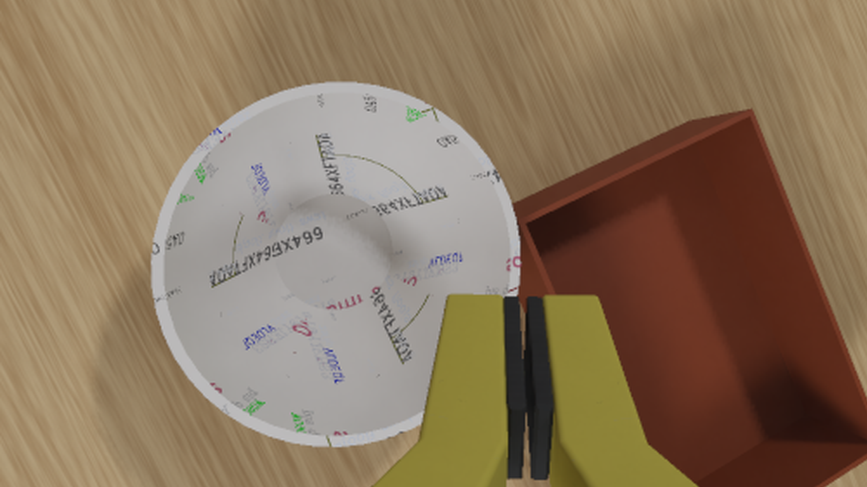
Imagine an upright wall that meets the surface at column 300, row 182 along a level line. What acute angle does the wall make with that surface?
roughly 33 deg
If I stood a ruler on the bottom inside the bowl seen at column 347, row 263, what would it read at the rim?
roughly 0.055 metres
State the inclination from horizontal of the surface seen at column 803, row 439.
roughly 90 deg
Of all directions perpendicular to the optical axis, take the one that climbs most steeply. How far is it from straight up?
roughly 78 deg
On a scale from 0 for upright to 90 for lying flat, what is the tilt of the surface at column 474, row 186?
roughly 25 deg
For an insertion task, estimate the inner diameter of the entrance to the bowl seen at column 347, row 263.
roughly 0.108 metres
